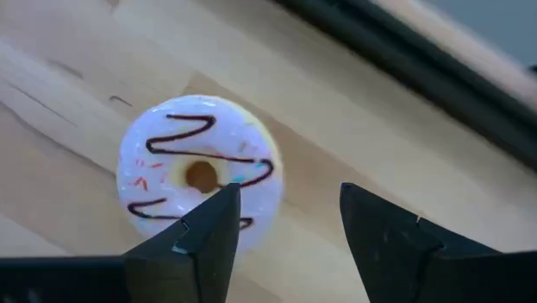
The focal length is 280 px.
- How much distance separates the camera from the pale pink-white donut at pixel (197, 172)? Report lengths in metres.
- 0.124 metres
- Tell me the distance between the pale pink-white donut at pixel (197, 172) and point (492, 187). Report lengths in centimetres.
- 15.6 centimetres
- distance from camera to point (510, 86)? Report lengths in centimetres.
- 14.2 centimetres
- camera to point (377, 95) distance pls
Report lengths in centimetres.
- 14.6 centimetres
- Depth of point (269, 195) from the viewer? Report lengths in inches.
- 4.7 inches
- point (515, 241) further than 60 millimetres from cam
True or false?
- true
